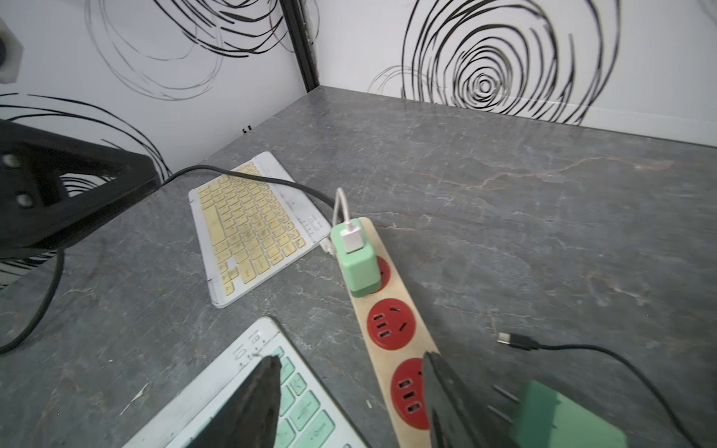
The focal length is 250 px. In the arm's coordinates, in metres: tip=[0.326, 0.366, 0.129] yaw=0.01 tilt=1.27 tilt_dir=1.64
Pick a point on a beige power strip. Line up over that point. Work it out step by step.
Beige power strip: pixel (384, 322)
Spot straight below the gripper: (380, 427)
Gap right in the image ≈ 0.011 m
Gap up in the image ≈ 0.055 m
Image right, in the arm's axes = (cos(yaw), sin(yaw)) = (cos(0.01), sin(0.01)) = (1.000, 0.010)
Image up, in the arm's axes = (-sin(yaw), cos(yaw)) = (-0.010, 1.000)
Move = gap right × image right + gap up × image up = 0.011 × (1.000, 0.010) + 0.055 × (-0.010, 1.000) = (0.010, 0.055) m
New position = tip + move = (0.326, 0.366) + (0.010, 0.055) = (0.336, 0.421) m
Distance to move = √(0.010² + 0.055²) = 0.056 m
Lined up already (within 0.02 m)? 0.056 ≥ 0.02, so no
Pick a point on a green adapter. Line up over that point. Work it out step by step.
Green adapter: pixel (359, 265)
Spot straight below the gripper: (380, 427)
Gap right in the image ≈ -0.002 m
Gap up in the image ≈ 0.075 m
Image right, in the arm's axes = (cos(yaw), sin(yaw)) = (cos(0.01), sin(0.01)) = (1.000, 0.010)
Image up, in the arm's axes = (-sin(yaw), cos(yaw)) = (-0.010, 1.000)
Move = gap right × image right + gap up × image up = -0.002 × (1.000, 0.010) + 0.075 × (-0.010, 1.000) = (-0.003, 0.075) m
New position = tip + move = (0.326, 0.366) + (-0.003, 0.075) = (0.323, 0.441) m
Distance to move = √((-0.003)² + 0.075²) = 0.075 m
Lined up already (within 0.02 m)? 0.075 ≥ 0.02, so no
